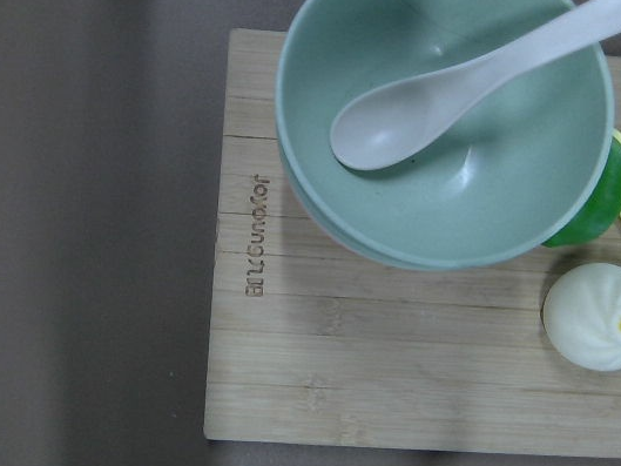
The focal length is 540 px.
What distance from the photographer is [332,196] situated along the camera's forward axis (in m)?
0.242

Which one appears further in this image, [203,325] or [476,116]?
[203,325]

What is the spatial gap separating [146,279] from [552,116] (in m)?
0.239

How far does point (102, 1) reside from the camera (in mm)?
325

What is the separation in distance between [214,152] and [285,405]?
0.156 meters

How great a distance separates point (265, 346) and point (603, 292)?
18.9 cm

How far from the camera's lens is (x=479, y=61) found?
0.759ft

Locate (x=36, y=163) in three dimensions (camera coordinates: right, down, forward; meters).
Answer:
(-0.165, -0.042, 0.325)

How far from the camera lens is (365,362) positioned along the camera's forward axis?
319 millimetres

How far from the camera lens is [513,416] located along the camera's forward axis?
1.059 feet

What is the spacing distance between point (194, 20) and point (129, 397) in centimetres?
23.1

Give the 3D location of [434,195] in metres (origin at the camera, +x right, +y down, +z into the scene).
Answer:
(0.060, -0.018, 0.260)

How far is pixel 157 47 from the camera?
32.6 cm

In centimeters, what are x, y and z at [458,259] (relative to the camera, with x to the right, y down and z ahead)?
(5.6, 1.0, 20.8)

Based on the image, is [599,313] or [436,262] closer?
[436,262]

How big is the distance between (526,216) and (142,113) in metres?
0.226

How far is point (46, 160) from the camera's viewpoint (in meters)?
0.325

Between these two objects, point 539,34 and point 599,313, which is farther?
point 599,313

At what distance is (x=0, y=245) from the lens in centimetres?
32.5

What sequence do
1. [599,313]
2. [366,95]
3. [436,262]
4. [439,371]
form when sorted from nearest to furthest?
[436,262] < [366,95] < [599,313] < [439,371]

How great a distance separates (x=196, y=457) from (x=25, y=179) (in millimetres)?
197

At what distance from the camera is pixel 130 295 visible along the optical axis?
328mm

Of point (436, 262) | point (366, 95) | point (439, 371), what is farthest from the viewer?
point (439, 371)
